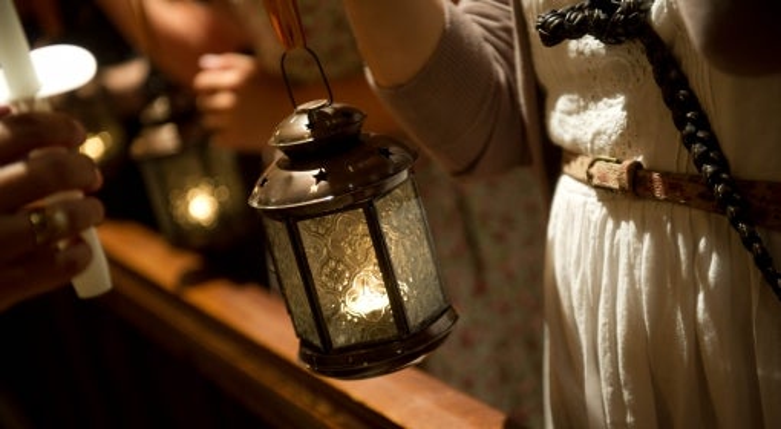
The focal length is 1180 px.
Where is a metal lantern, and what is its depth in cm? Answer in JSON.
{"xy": [351, 244], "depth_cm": 84.7}
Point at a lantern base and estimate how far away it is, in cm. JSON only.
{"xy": [380, 353], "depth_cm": 84.1}
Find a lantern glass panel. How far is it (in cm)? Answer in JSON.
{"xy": [411, 253], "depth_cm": 87.2}
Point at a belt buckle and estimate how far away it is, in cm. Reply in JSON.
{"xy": [611, 173], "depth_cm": 87.1}
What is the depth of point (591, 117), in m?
0.886
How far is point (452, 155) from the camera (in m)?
1.016
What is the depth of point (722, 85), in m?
0.780
